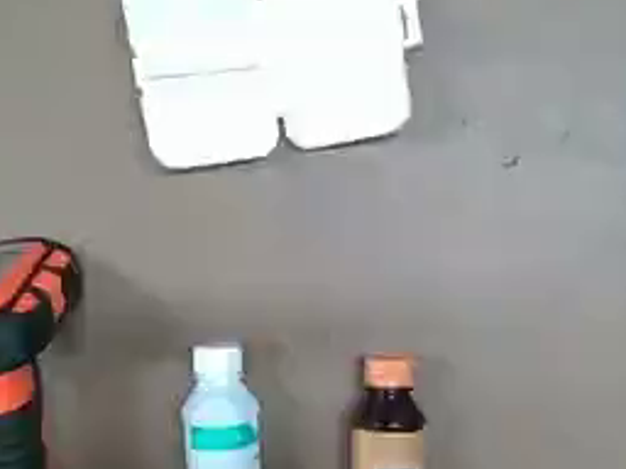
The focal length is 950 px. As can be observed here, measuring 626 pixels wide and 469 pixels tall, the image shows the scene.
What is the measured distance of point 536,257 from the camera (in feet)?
1.854

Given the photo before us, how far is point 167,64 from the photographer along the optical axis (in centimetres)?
55.4

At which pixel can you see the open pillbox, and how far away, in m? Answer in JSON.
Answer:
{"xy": [270, 52], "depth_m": 0.560}

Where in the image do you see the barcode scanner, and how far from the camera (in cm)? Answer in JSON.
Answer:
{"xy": [11, 411], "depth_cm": 51.3}

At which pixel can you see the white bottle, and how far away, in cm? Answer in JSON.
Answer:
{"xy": [221, 436], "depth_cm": 53.9}

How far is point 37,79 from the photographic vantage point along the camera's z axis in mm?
585

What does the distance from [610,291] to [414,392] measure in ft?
0.433

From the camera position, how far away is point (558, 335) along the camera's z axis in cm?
56.5

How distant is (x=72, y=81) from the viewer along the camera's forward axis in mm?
583

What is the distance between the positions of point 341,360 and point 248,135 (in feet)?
0.472

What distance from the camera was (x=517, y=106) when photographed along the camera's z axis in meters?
0.564

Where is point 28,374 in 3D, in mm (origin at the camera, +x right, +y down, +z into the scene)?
(-156, 78, 521)

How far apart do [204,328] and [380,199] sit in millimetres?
133

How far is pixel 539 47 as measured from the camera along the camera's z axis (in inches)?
22.13

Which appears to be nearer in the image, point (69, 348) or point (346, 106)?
point (346, 106)

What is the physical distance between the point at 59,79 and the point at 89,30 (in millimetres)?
33

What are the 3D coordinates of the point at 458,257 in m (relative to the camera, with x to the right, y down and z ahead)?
(0.087, 0.015, 0.568)

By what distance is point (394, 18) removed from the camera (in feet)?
1.752
